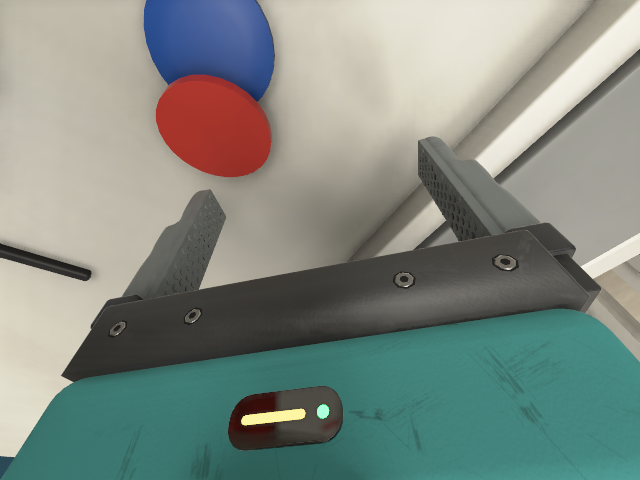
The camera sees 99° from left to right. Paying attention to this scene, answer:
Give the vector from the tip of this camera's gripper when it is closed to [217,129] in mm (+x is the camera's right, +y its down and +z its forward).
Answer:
(-54, -30, 4)

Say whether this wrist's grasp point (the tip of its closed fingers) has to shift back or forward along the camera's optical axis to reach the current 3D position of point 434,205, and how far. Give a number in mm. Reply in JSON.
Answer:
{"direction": "forward", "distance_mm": 31}

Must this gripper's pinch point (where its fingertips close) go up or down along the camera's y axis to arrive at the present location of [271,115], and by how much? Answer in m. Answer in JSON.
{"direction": "up", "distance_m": 0.043}

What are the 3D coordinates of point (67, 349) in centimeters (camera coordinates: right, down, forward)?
(-30.9, 13.4, 33.6)

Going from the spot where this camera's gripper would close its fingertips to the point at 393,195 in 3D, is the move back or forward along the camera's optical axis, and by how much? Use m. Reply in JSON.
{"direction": "forward", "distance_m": 0.054}

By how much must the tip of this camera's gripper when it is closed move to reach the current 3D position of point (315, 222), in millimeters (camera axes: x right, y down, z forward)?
(0, 18, 69)

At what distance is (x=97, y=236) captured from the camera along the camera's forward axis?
0.727ft

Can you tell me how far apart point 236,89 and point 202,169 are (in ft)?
0.197

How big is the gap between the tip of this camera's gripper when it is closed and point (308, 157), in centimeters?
4.1

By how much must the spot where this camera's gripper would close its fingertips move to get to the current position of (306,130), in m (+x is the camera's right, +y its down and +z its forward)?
(-0.005, -0.036, 0.022)

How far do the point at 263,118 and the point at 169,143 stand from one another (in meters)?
0.060

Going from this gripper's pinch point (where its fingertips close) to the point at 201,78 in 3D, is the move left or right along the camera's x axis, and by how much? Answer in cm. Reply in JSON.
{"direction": "left", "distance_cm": 5.4}

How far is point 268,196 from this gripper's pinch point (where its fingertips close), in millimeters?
62

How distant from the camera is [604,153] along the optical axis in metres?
0.151

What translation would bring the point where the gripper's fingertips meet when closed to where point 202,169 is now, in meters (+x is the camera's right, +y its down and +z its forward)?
(-0.072, -0.014, 0.028)

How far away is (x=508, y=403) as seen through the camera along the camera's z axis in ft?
0.129

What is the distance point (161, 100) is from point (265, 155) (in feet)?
0.191

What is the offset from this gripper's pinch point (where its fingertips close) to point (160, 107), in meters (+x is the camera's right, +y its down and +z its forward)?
(-0.079, -0.037, -0.007)

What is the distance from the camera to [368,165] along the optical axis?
18.7 centimetres

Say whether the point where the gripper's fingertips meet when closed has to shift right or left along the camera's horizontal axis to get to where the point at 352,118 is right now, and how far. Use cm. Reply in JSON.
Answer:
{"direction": "right", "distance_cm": 2.3}
